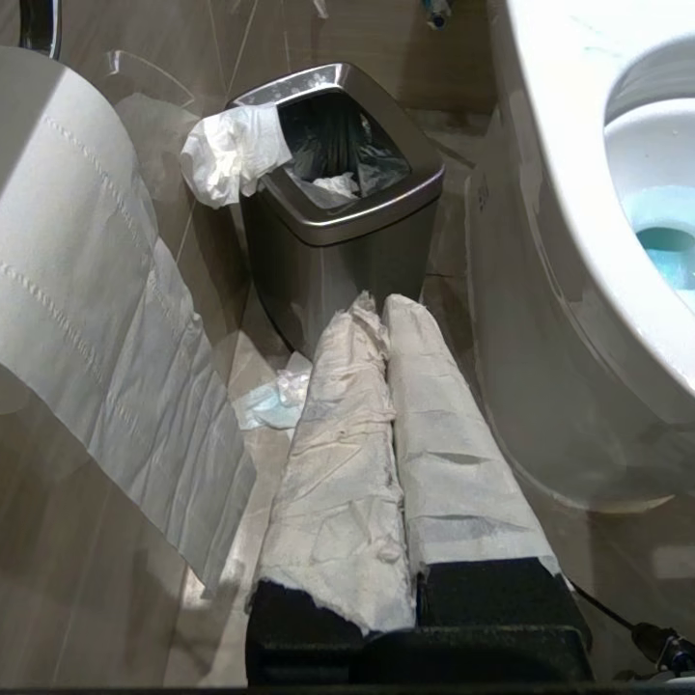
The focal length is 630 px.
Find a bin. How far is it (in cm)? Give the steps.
Position in the image: (337, 244)
Edge pixels: (244, 222), (439, 193)
Apparent size = √((439 − 244)² + (222 − 193)²) = 197 px
True size ≈ 21.6 cm
Depth = focal length × true size / apparent size = 630 × 21.6 / 197 = 69.1 cm
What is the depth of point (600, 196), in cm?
44.7
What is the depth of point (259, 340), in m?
0.900
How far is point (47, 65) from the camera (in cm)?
20.2
